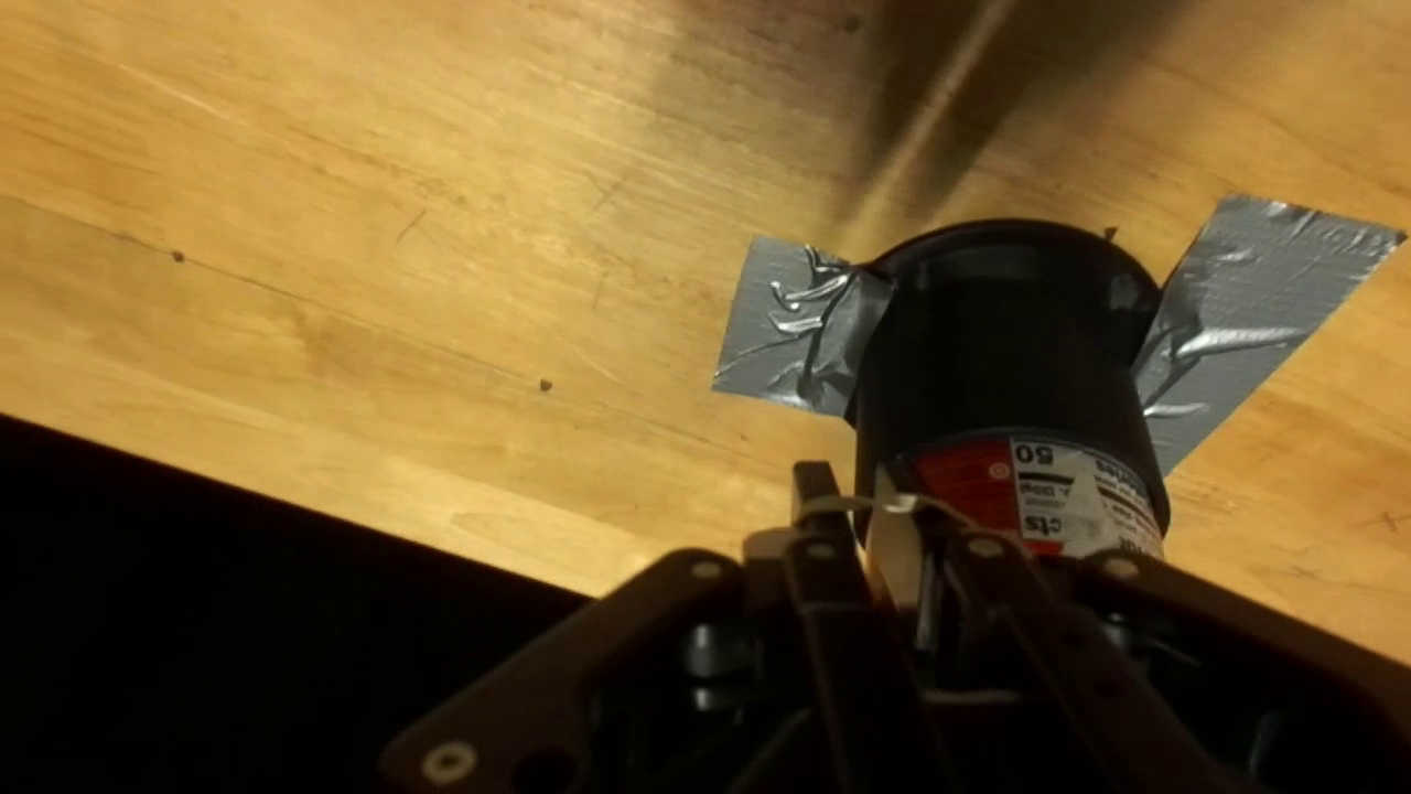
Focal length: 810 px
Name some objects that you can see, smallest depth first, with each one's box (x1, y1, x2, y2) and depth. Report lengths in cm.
1. black cylindrical container: [849, 221, 1170, 556], 20.2 cm
2. silver duct tape strip: [1133, 195, 1405, 473], 22.8 cm
3. silver duct tape strip: [712, 237, 891, 416], 25.8 cm

